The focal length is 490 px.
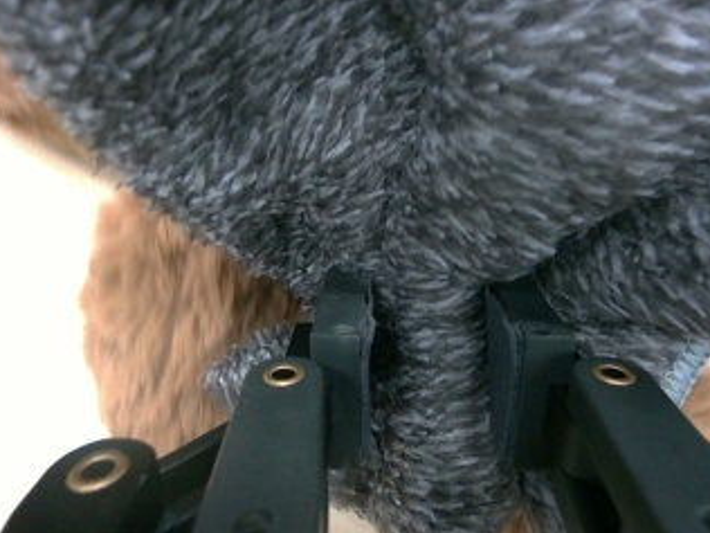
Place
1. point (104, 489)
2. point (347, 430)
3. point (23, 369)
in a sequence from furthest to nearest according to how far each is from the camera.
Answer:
point (23, 369), point (347, 430), point (104, 489)

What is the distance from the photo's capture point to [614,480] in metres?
0.055

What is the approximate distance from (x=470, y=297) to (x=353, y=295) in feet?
0.072

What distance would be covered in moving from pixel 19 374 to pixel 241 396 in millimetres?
126

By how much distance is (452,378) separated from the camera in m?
0.090

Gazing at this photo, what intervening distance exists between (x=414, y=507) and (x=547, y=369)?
4.1 cm

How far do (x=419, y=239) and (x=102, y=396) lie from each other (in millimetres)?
107

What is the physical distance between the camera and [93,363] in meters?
0.142

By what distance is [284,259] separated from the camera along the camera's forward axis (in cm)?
9.9

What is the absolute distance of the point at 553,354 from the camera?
7.5 centimetres

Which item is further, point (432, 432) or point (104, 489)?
point (432, 432)

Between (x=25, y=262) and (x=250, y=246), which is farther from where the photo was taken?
(x=25, y=262)

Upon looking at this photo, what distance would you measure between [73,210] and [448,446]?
6.04 inches

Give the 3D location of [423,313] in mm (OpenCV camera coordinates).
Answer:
(13, 9, 91)

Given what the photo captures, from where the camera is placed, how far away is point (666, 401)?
64mm

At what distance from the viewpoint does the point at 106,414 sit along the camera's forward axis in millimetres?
139

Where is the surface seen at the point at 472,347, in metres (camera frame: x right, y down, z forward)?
(0.022, 0.015, 0.091)

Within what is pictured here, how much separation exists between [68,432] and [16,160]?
99mm

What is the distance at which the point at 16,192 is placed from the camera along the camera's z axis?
0.176 m

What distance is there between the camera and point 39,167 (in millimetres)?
180

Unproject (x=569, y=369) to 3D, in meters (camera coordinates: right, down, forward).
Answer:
(0.033, 0.016, 0.072)

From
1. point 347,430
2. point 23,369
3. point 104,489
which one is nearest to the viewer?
point 104,489
